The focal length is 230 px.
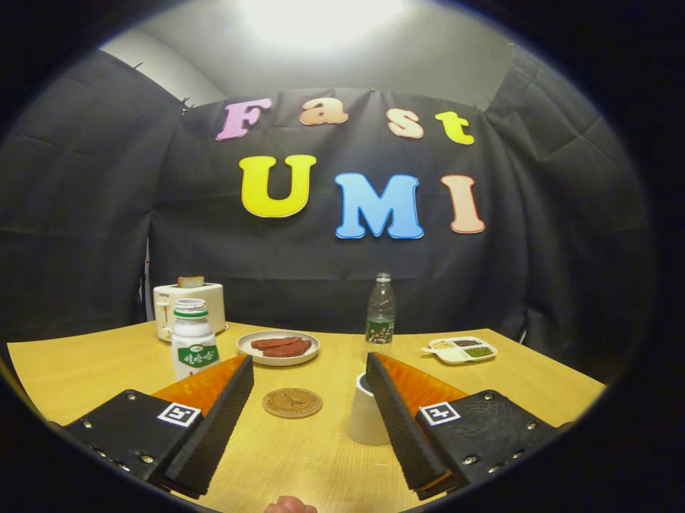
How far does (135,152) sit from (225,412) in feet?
3.943

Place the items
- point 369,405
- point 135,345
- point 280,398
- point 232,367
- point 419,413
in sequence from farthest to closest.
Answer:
point 135,345
point 280,398
point 369,405
point 232,367
point 419,413

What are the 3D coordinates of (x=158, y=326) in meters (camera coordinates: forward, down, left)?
(0.413, 0.195, 0.443)

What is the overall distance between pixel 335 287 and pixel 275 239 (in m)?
0.306

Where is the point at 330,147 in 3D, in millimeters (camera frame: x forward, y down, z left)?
(924, -552, 41)

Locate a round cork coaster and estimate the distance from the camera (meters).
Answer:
(292,402), 0.262 meters

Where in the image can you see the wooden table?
[87,370]

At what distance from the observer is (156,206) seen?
2.667 feet

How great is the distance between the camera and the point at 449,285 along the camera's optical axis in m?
0.901

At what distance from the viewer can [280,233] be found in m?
0.861

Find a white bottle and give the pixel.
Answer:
(193,347)

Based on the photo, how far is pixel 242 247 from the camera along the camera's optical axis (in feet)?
2.748

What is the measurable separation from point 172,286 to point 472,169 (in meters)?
1.351

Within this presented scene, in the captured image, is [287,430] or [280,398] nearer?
[287,430]

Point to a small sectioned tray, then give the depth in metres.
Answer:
(459,350), 0.464 metres

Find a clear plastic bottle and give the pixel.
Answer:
[380, 313]

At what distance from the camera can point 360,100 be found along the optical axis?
978 mm

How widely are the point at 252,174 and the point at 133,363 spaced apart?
2.894 ft

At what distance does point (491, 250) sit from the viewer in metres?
0.930

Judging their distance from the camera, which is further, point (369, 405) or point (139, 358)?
point (139, 358)

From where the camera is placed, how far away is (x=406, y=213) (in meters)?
0.919

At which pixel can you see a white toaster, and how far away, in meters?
(212, 301), 0.571 meters

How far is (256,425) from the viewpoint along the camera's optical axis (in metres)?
0.198
